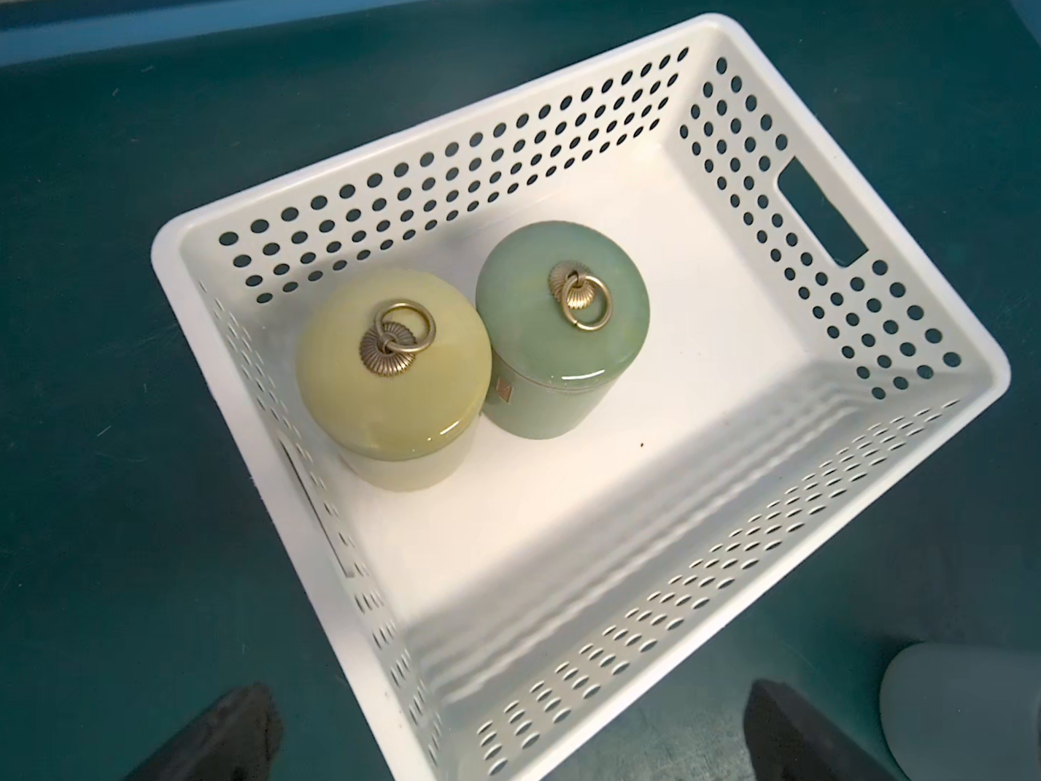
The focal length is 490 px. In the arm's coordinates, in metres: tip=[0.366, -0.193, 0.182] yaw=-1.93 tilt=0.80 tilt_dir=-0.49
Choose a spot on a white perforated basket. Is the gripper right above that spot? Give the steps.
White perforated basket: pixel (618, 483)
Going straight down, the gripper lands at: (470, 624)
Gap right in the picture ≈ 0.084 m
Gap up in the picture ≈ 0.070 m
Picture right, in the arm's axes = (cos(yaw), sin(yaw)) = (cos(-1.93), sin(-1.93)) = (-0.352, -0.936)
Picture up, in the arm's axes = (-sin(yaw), cos(yaw)) = (0.936, -0.352)
Move = gap right * picture right + gap up * picture up = 0.084 * (-0.352, -0.936) + 0.070 * (0.936, -0.352) = (0.036, -0.103) m
Target = tip + move = (0.366, -0.193) + (0.036, -0.103) = (0.402, -0.296) m
Distance to move = sqrt(0.036^2 + (-0.103)^2) = 0.109 m
Lined up (within 0.02 m)? 0.109 >= 0.02, so no
